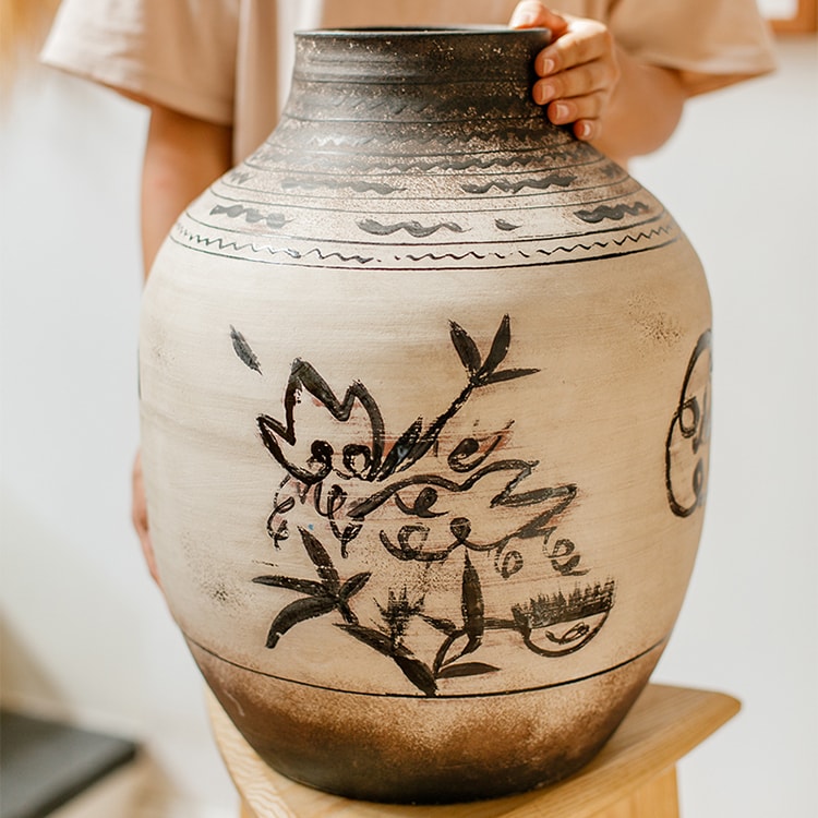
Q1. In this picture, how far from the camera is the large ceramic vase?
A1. 105.6cm

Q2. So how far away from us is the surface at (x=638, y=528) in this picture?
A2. 111.7cm

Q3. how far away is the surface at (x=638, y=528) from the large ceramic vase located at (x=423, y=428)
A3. 15.2cm

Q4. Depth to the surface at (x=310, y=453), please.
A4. 107.1cm

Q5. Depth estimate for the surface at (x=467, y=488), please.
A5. 106.2cm

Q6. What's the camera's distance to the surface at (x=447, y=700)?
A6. 110.9cm

